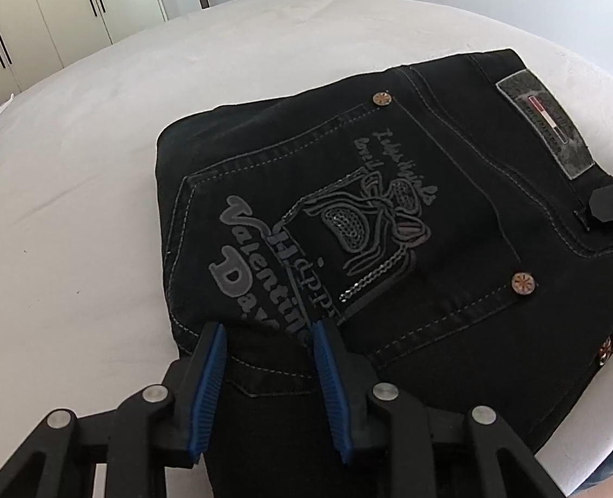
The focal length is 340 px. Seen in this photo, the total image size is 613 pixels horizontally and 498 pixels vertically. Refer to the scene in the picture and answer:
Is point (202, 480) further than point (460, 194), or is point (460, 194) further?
point (460, 194)

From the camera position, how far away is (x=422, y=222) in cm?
14.4

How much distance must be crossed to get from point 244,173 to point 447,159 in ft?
0.35

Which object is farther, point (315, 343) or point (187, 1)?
point (187, 1)

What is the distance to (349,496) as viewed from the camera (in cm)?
9.1

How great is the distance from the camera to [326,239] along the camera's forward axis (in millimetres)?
146

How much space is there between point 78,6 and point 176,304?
9.506 ft

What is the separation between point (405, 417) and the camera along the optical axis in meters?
0.07

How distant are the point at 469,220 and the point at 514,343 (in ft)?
0.20

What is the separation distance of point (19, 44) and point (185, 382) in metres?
3.09

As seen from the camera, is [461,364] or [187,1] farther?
[187,1]

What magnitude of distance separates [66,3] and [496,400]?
9.972 ft

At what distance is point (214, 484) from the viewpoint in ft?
0.31

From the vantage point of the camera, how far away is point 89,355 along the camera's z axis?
131 mm

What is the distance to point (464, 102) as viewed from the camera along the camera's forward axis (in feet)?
0.61

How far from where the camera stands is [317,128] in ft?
0.59

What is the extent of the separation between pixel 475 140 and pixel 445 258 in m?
0.08

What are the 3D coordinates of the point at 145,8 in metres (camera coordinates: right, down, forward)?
(-1.200, -1.910, 1.896)

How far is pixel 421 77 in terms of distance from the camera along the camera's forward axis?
19.3 cm

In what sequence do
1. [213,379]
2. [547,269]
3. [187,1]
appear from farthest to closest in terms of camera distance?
[187,1], [547,269], [213,379]

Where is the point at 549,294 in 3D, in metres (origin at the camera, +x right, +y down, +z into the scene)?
(0.117, 0.022, 0.128)

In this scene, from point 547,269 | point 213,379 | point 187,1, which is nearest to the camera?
point 213,379

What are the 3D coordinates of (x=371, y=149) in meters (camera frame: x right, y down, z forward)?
(0.035, -0.052, 0.168)
